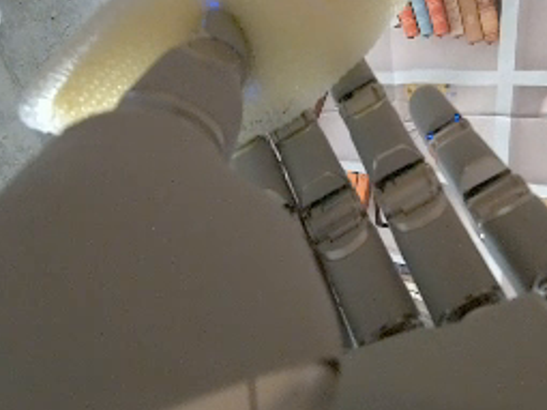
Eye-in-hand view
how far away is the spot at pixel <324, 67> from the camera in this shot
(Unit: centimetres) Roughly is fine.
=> 13 cm
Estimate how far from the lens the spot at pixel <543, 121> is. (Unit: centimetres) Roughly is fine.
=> 53 cm
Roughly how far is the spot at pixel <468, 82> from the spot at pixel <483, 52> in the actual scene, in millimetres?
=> 40 mm
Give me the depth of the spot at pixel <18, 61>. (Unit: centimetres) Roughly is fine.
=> 77 cm
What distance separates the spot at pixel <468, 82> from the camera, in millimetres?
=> 558 mm
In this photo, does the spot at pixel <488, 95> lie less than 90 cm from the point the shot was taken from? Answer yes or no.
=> Yes
